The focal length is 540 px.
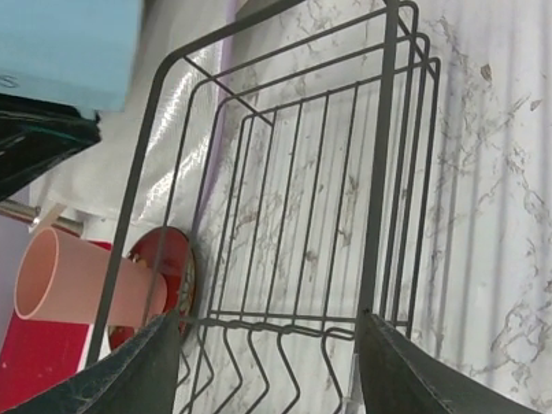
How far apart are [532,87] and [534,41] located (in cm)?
3.4

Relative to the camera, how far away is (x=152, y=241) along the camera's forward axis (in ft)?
1.919

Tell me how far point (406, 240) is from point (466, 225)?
0.045 m

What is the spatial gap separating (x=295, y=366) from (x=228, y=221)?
0.575ft

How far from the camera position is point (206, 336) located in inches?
19.73

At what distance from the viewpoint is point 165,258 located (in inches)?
22.25

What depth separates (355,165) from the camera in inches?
17.38

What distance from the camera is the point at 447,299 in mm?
346

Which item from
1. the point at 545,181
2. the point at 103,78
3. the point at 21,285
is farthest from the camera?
the point at 21,285

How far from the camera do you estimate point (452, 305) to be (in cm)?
34.3

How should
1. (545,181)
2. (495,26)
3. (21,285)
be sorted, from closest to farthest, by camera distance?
(545,181)
(495,26)
(21,285)

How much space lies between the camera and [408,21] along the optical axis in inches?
17.87

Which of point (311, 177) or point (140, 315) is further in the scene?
point (140, 315)

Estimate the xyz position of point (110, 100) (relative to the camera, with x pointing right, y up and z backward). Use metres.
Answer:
(-0.083, 0.053, -0.273)

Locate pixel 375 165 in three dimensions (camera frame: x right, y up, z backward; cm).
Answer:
(5.1, 2.1, -27.7)

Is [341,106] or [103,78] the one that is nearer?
[103,78]

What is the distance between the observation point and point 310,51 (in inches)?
21.02

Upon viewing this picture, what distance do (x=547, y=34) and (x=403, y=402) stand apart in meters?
0.343

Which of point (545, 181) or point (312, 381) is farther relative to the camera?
point (312, 381)

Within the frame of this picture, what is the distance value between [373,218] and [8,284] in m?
0.743

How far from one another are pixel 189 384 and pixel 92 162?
30.9 cm

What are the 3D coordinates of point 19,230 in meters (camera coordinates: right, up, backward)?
(-0.410, -0.039, -0.854)

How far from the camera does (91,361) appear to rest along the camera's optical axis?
1.354ft
